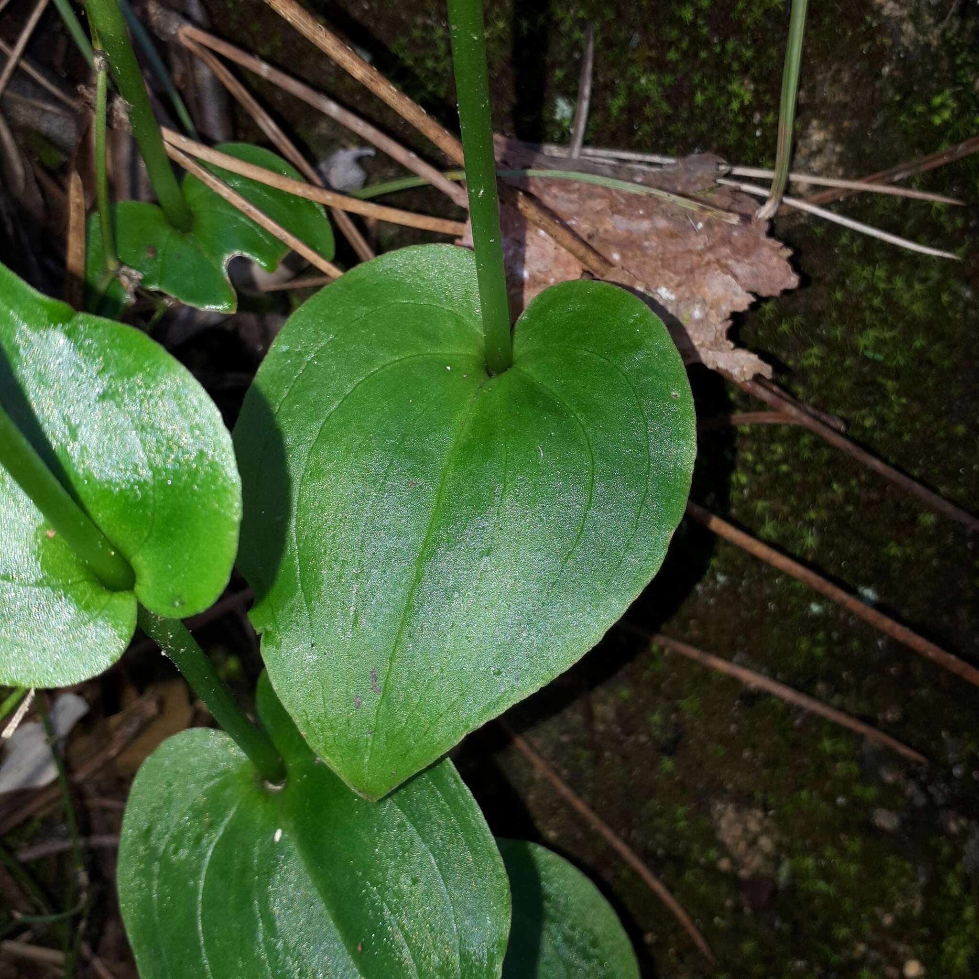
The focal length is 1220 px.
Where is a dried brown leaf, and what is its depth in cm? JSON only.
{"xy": [653, 250], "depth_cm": 14.4}
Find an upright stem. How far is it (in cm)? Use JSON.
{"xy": [102, 157], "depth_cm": 13.9}
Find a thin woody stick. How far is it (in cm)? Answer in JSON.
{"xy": [309, 189], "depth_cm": 14.7}
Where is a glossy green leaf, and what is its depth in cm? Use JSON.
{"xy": [451, 500], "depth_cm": 11.9}
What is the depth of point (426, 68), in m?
0.149
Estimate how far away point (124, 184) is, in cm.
15.3
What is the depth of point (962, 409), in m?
0.149
